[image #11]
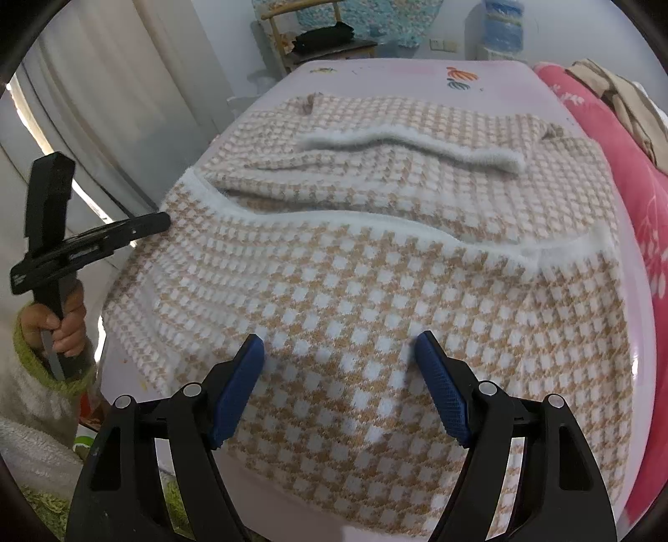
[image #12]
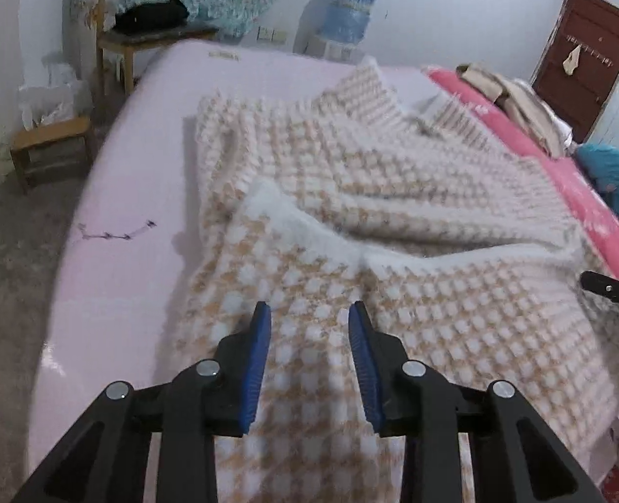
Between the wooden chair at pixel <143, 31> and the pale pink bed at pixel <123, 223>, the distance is 1033 mm.
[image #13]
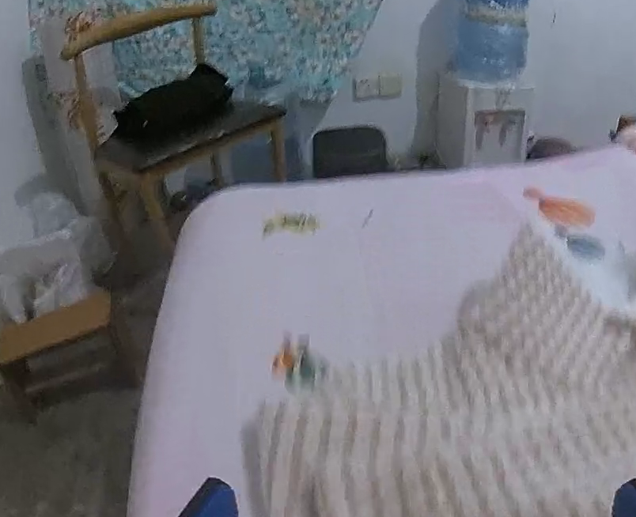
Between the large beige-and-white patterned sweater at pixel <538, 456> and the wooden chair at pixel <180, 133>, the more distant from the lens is the wooden chair.
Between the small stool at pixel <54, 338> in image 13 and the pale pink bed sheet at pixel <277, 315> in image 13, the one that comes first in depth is the pale pink bed sheet.
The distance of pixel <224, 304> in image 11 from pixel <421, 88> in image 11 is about 399 mm.
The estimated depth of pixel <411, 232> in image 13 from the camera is 464 mm.
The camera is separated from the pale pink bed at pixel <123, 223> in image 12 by 166 mm.
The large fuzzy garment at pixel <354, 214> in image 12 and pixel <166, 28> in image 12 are 1126 mm apart.
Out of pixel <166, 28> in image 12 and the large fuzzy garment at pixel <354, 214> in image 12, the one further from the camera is pixel <166, 28> in image 12.
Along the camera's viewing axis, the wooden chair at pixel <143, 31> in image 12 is 724 mm out.
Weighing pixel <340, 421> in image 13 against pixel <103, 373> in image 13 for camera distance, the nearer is pixel <340, 421> in image 13.
